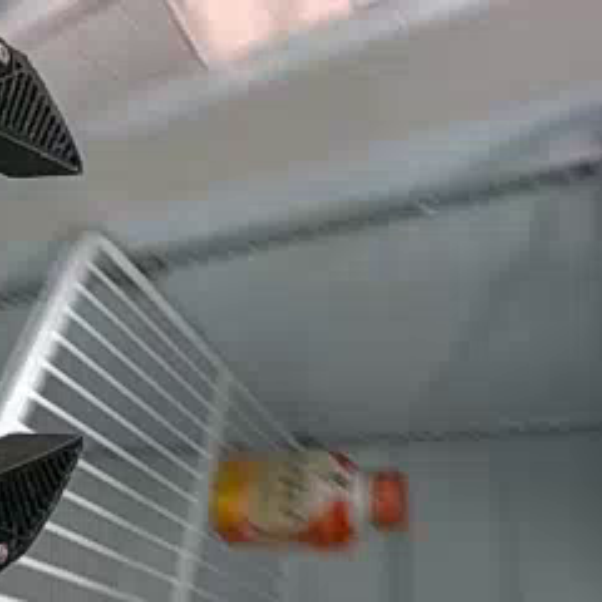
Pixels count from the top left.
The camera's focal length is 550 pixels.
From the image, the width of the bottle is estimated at 0.057 m.
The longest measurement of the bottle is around 0.128 m.
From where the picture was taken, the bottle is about 0.349 m away.
